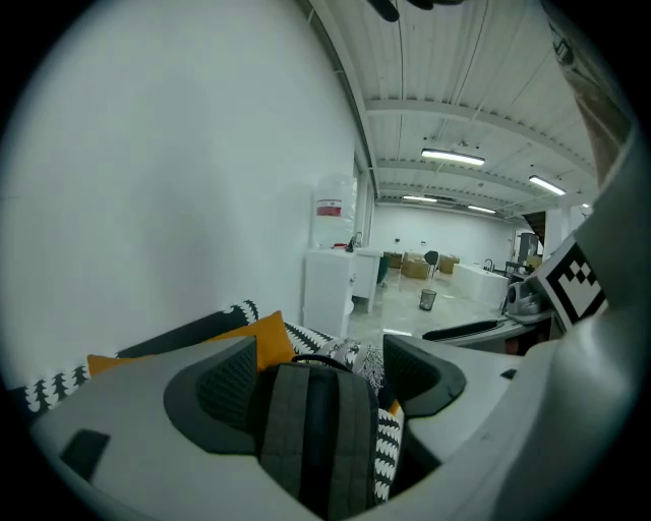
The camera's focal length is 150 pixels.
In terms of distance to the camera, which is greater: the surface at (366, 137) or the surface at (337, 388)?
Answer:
surface at (366, 137)
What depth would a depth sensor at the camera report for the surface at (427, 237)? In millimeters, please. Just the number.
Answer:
4940
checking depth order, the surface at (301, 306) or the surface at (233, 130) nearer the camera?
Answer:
surface at (233, 130)
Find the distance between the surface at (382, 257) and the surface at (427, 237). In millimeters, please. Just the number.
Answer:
3299
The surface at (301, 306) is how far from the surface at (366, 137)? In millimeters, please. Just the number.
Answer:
2856
